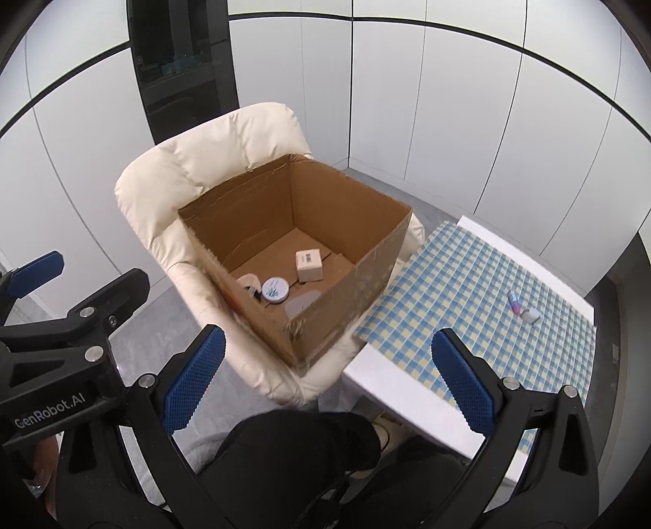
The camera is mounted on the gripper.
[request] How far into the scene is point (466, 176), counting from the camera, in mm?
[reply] Its depth is about 1137 millimeters.
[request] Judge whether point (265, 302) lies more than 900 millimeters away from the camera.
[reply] no
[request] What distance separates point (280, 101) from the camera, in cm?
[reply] Roughly 98.7 centimeters.
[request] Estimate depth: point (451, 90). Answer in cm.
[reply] Somewhere near 89.6 centimeters.
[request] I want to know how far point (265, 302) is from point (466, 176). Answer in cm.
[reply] ~119.0 centimeters
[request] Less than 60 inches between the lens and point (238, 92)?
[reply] yes
